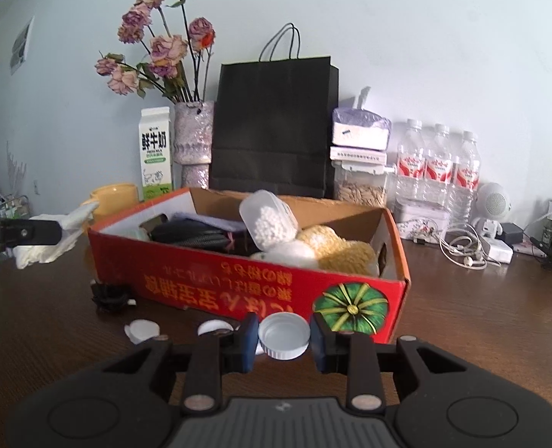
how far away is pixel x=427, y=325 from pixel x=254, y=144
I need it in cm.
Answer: 46.9
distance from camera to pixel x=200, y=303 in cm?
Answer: 24.9
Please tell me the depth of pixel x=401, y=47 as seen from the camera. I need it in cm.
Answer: 49.3
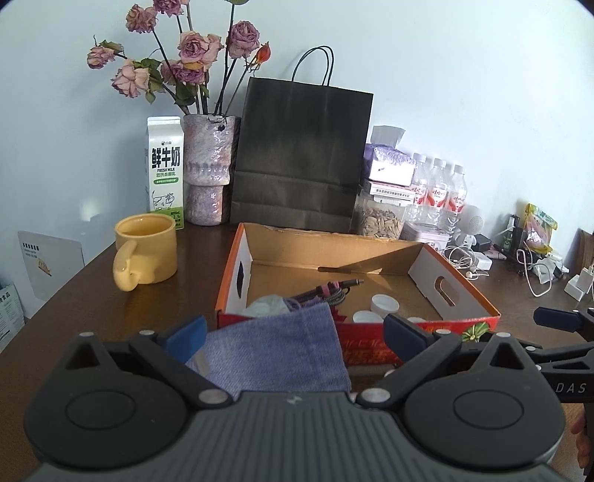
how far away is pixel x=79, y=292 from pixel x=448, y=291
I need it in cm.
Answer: 55.0
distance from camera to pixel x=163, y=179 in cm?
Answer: 48.5
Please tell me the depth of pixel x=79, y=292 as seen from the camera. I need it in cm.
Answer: 30.5
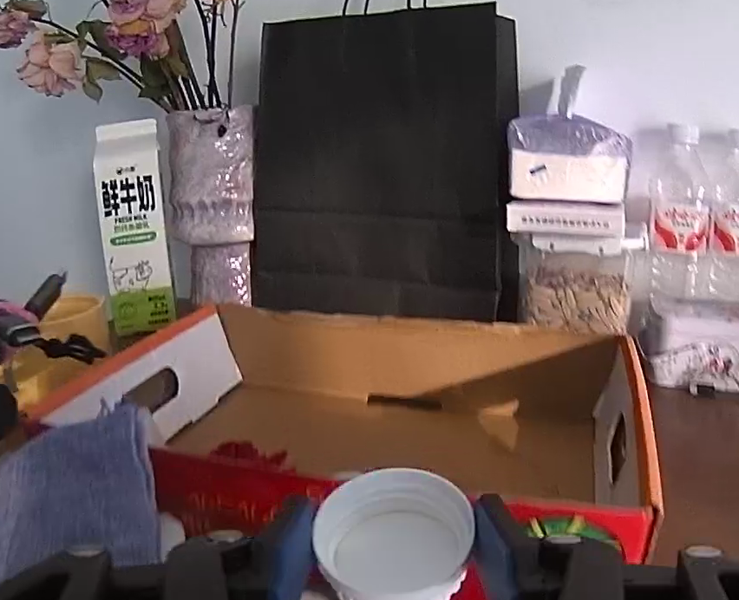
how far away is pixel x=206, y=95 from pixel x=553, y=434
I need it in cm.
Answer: 50.8
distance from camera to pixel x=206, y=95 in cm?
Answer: 67.6
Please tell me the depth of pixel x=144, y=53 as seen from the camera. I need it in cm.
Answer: 59.5
